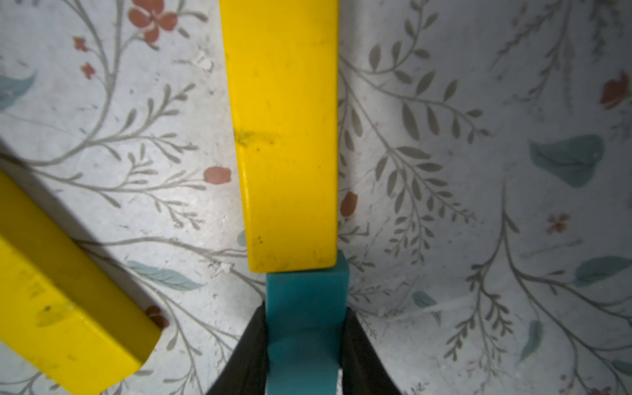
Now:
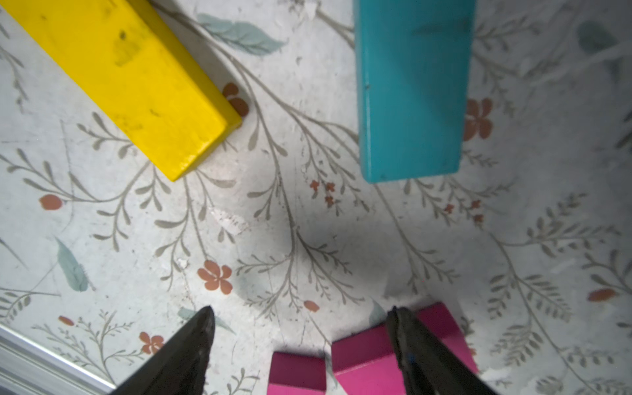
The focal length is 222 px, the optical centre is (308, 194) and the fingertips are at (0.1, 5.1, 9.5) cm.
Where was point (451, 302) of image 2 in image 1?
out of view
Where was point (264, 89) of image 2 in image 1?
[184, 311]
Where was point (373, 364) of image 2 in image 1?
out of view
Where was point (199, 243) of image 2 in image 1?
out of view
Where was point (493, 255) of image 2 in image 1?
out of view
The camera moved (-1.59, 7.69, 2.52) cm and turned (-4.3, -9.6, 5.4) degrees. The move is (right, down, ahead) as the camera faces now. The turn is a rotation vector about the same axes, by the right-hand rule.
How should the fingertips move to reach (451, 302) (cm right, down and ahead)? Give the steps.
Match in image 1: out of view, so can't triangulate
Estimated depth: about 10.5 cm
Right of the camera: about 6.8 cm
Down from the camera: about 4.8 cm
Offset = (right, down, depth) - fingertips = (6.8, 4.8, 10.5) - (0.1, 5.1, 9.5) = (6.7, -0.3, 1.0) cm
Would closing now pinch that exact spot? no
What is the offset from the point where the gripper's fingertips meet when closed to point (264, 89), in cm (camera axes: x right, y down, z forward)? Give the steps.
Match in image 1: (184, 311)
Lens distortion: small
With the camera's turn undone = (184, 311) rotated by (4.3, 9.6, -5.4) degrees = (242, 292)
Disparity in y = 292 - 89 = 203 px
Pixels from centre = 292 - 194 = 98 px
Depth = (focal length * move down - pixels from centre * move ahead) / disparity = (222 * 7.69 - 98 * 2.52) / 203 = (1707.18 - 246.96) / 203 = 1460.22 / 203 = 7.2 cm
Right of the camera: about -1.4 cm
Down from the camera: about -3.2 cm
Offset = (right, down, depth) - fingertips = (-1.4, -3.2, 7.2) - (0.1, 5.1, 9.5) = (-1.5, -8.3, -2.3) cm
Would closing now pinch that exact spot? no
